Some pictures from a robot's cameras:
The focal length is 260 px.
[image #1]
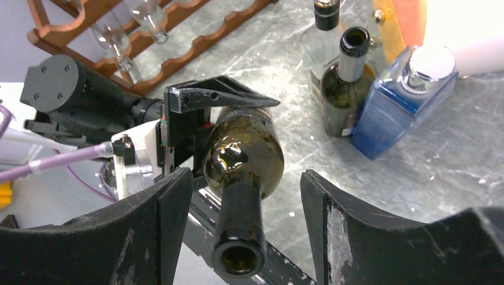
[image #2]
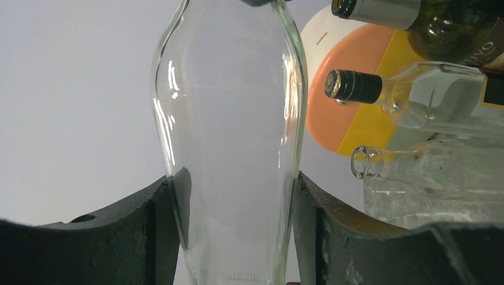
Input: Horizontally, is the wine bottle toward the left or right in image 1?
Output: right
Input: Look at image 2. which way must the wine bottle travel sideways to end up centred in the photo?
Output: left
